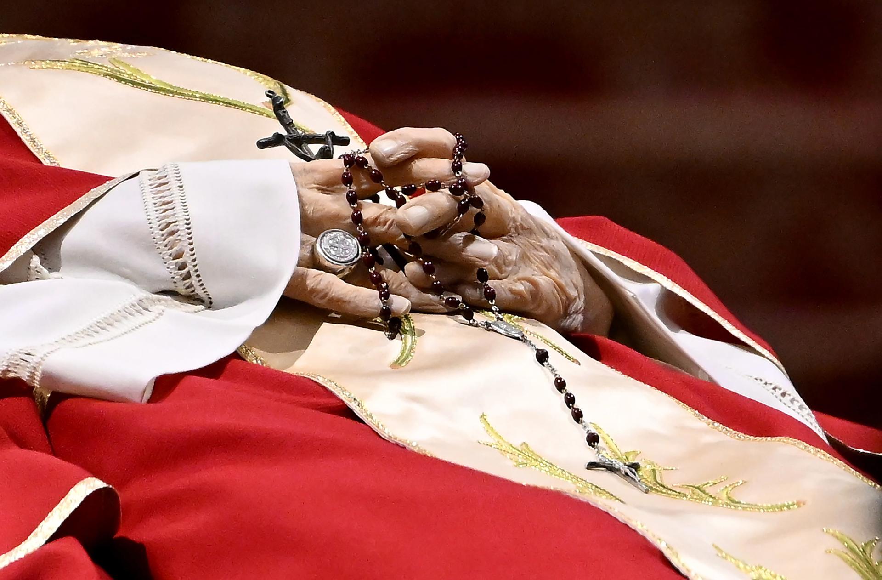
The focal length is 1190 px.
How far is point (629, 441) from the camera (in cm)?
59.5
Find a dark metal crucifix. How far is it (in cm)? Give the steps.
Location: (299, 136)
Endpoints: (265, 93), (332, 153)
Apparent size = sqrt((332 - 265)^2 + (153 - 93)^2) = 90 px
True size ≈ 5.2 cm
Distance = focal length * true size / apparent size = 1190 * 5.2 / 90 = 68.8 cm
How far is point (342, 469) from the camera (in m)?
0.509
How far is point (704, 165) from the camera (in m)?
0.984
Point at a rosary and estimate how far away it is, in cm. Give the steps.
Location: (367, 253)
Endpoints: (268, 91), (646, 490)
Apparent size = sqrt((646 - 268)^2 + (490 - 91)^2) = 550 px
True size ≈ 28.8 cm
Distance = focal length * true size / apparent size = 1190 * 28.8 / 550 = 62.3 cm
